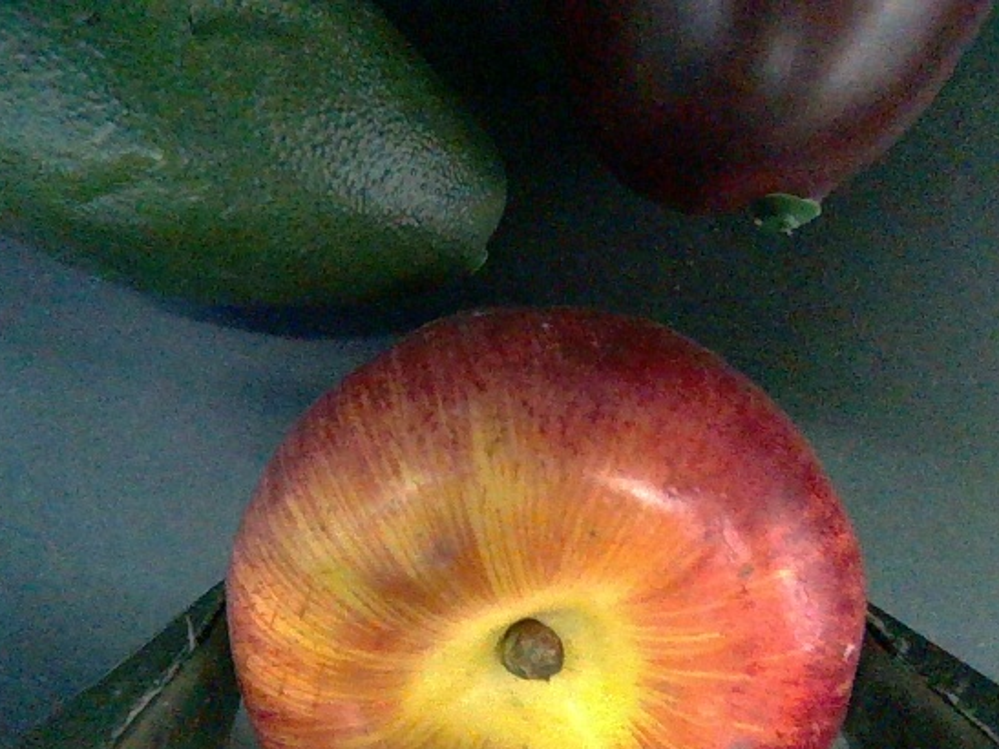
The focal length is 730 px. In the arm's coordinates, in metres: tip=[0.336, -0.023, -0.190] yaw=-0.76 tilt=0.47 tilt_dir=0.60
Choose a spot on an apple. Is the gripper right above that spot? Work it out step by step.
Apple: at (537, 605)
Spot straight below the gripper: (530, 610)
Error right in the picture ≈ -0.004 m
Error up in the picture ≈ 0.009 m
Picture right, in the arm's axes = (cos(yaw), sin(yaw)) = (cos(-0.76), sin(-0.76)) = (0.725, -0.689)
Picture up, in the arm's axes = (-sin(yaw), cos(yaw)) = (0.689, 0.725)
Move = error right × picture right + error up × picture up = -0.004 × (0.725, -0.689) + 0.009 × (0.689, 0.725) = (0.003, 0.009) m
Target = tip + move = (0.336, -0.023) + (0.003, 0.009) = (0.339, -0.014) m
Distance to move = √(0.003² + 0.009²) = 0.009 m
Lined up (within 0.02 m)? 0.009 < 0.02, so yes
